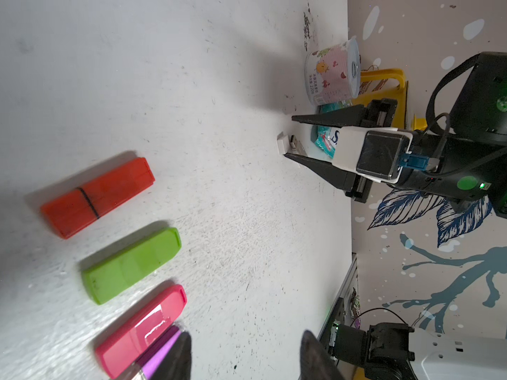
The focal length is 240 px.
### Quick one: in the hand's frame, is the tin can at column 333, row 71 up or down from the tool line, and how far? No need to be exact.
up 4 in

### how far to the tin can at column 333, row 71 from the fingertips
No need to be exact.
14 in

